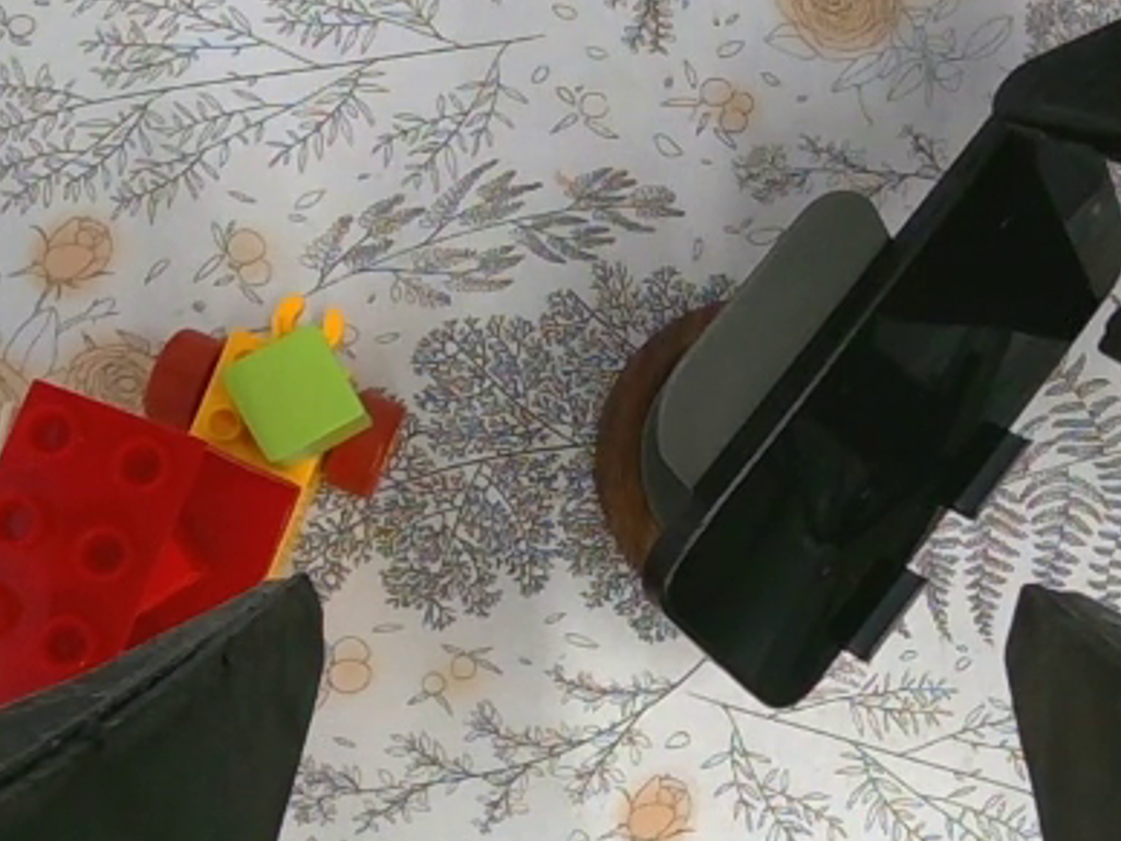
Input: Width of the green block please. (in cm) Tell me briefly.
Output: Approximately 2.5 centimetres.
